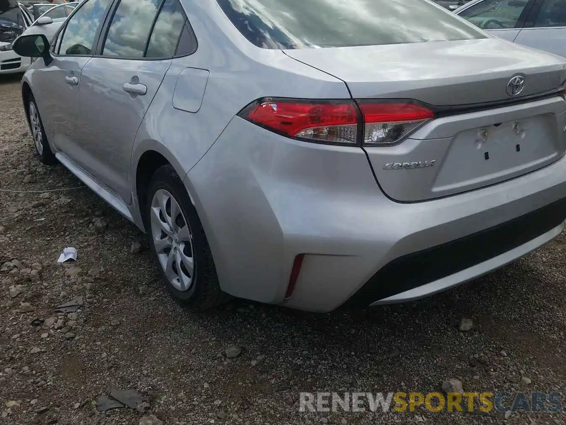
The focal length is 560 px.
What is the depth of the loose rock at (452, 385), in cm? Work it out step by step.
Edge pixels: (441, 386), (462, 386)
Actual size ≈ 8.1 cm
Size in pixels = 462 − 441 = 21 px
Depth = focal length × actual size ÷ size in pixels = 560 × 8.1 ÷ 21 = 216.0 cm
